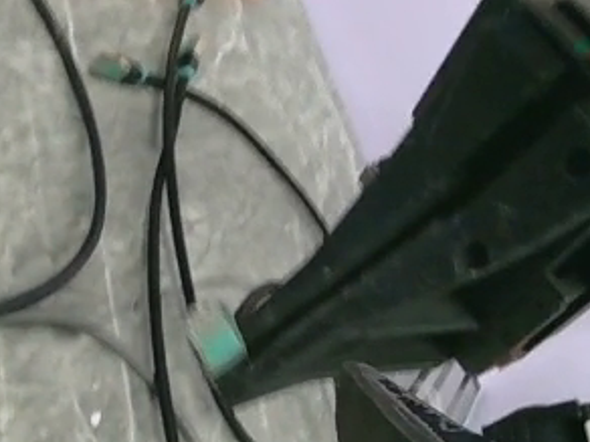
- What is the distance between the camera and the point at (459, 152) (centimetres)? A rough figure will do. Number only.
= 21
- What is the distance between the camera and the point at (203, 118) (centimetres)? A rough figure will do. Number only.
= 54
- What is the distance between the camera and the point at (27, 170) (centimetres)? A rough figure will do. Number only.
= 37
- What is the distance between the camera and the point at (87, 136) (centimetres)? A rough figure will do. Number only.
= 42
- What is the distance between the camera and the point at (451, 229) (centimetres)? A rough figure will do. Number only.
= 21
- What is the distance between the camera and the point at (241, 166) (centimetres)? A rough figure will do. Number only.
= 57
